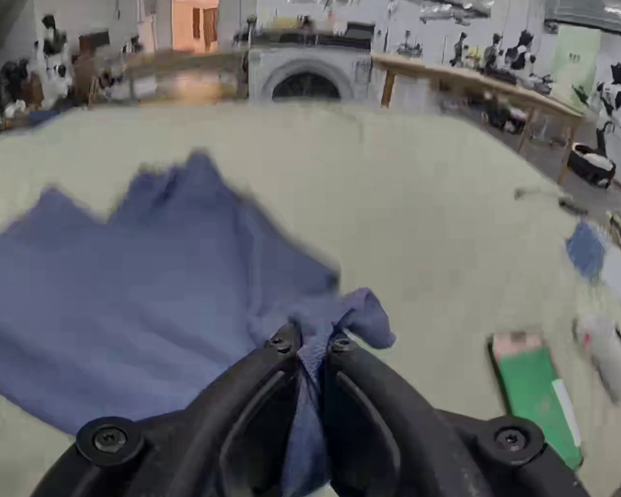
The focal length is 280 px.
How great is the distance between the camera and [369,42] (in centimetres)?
102.7

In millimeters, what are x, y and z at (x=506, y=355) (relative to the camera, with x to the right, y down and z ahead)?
(184, 109, 211)

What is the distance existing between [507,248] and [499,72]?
1.976 m

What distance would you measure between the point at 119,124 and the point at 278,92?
81.2 cm

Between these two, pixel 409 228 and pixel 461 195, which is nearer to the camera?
pixel 409 228

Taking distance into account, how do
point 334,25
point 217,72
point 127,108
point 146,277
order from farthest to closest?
point 217,72, point 334,25, point 127,108, point 146,277

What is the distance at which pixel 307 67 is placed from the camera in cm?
111.0

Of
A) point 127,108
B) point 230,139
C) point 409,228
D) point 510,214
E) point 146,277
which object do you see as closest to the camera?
point 146,277

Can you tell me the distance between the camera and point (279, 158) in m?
0.490

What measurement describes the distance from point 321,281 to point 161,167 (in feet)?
1.251

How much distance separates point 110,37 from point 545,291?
23.164 feet

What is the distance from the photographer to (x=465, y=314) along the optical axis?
255mm

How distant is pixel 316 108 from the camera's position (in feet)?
2.594

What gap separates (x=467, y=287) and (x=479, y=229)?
134 millimetres

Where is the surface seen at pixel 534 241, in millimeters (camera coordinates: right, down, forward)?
(363, 2, 354)

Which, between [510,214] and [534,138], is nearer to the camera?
[510,214]

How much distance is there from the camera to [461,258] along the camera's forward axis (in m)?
0.318

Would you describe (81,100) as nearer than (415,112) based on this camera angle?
No

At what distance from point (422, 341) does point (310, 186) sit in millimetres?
280

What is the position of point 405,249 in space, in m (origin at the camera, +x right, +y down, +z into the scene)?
(0.115, 0.004, 0.323)

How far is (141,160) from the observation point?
18.19 inches

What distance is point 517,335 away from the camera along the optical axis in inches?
8.98

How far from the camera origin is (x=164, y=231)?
27.2cm
